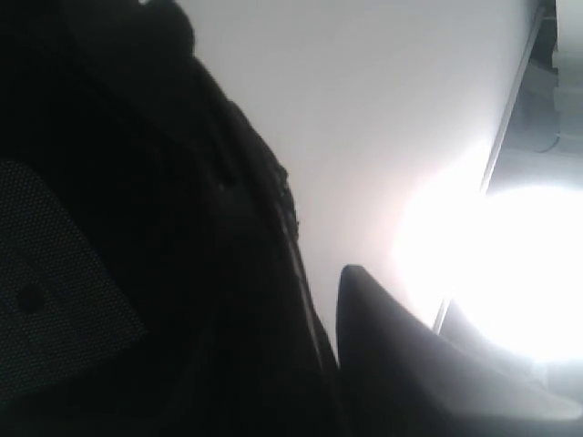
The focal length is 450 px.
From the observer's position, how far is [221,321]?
9.2 cm

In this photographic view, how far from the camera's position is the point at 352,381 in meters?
0.100

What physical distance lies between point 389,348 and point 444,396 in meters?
0.017

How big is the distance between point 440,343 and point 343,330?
32 mm

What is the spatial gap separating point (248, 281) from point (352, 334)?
0.087 feet

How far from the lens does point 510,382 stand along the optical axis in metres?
0.065

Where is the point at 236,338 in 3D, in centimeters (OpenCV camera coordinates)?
(-1.2, 3.2, 10.3)

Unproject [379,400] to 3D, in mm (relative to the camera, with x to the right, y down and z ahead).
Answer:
(15, 34, 76)

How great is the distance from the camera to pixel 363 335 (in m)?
0.088

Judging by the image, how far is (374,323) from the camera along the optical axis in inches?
3.34

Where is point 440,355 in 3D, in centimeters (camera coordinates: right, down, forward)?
(2.4, 2.5, 7.3)

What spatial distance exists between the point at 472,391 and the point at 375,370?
0.069ft

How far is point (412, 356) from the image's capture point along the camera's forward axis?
0.072 m

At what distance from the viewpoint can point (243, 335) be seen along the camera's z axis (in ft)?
0.339

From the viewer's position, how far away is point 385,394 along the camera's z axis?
2.83 inches

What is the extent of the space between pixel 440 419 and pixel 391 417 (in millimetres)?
19

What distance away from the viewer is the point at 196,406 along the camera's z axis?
6.6 centimetres
